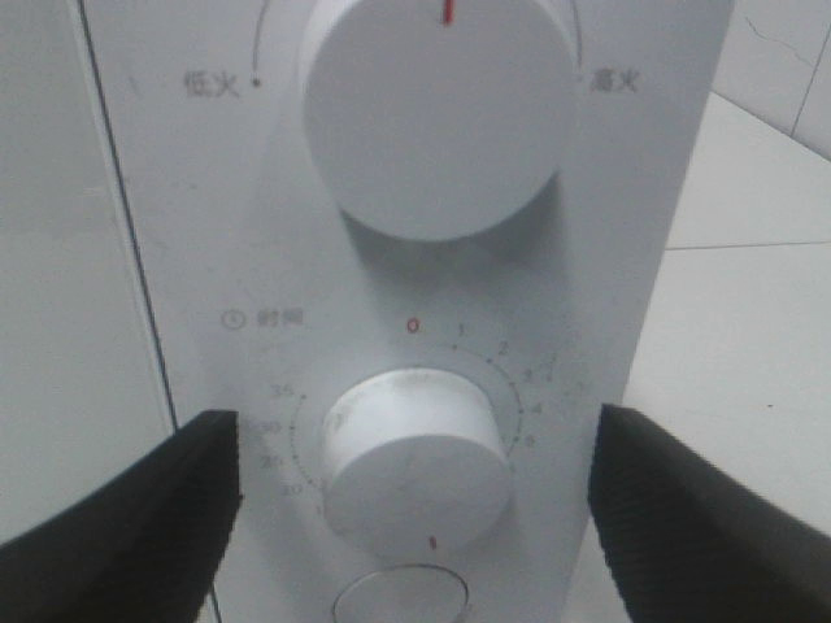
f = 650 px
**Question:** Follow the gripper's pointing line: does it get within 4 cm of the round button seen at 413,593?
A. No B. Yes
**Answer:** A

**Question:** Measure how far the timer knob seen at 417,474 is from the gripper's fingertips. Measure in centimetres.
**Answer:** 0.6 cm

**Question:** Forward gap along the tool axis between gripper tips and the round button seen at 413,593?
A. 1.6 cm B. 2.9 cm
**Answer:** B

